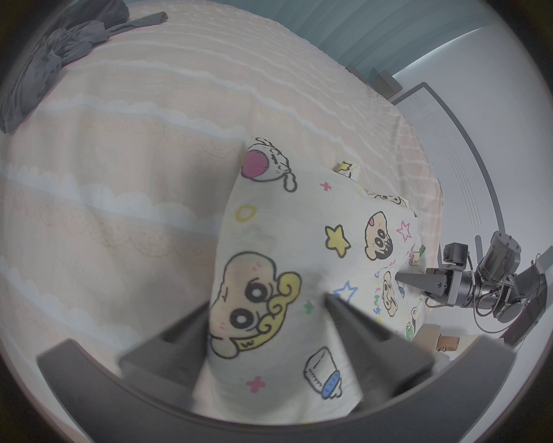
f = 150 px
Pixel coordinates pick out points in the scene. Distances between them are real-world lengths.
Question: What is the direct line distance between the spot at <189, 123> and the spot at <160, 219>?
Answer: ~80 millimetres

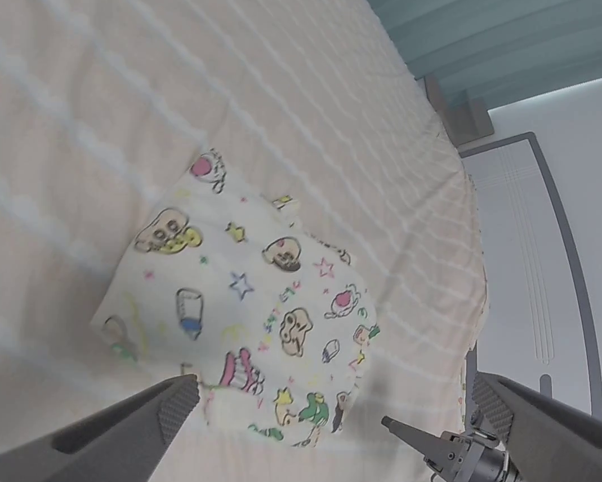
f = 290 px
Question: What is the direct line distance between the spot at <240, 235> and the spot at <412, 191>?
Answer: ~608 millimetres

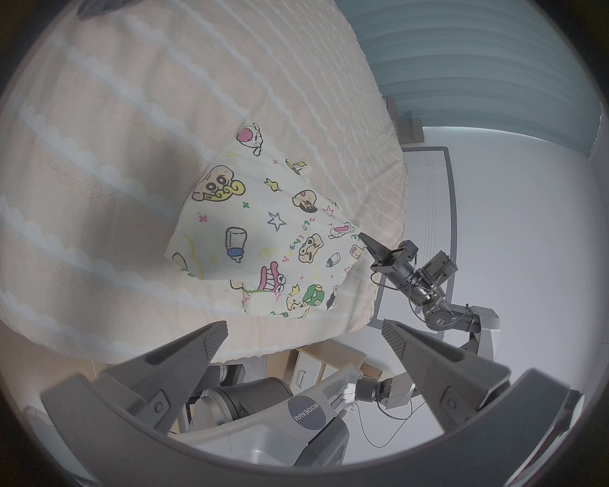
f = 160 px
Question: What is the direct line distance between the spot at <327, 187> and the spot at <285, 340>?
Answer: ~344 millimetres

